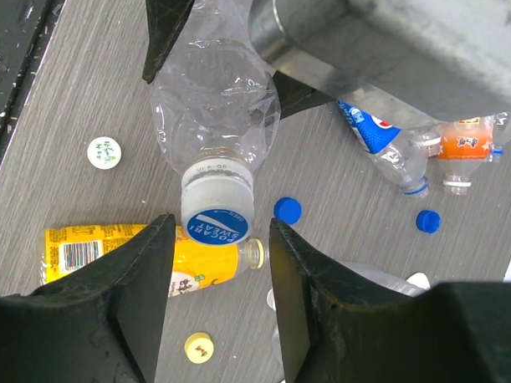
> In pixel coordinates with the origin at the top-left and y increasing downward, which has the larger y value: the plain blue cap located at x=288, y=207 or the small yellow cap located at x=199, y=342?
The small yellow cap.
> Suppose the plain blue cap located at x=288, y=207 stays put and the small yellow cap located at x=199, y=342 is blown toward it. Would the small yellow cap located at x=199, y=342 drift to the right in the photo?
Yes.
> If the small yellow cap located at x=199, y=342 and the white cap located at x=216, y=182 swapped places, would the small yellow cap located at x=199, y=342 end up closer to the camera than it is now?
Yes.
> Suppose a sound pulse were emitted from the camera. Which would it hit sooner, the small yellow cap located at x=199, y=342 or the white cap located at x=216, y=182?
The white cap.
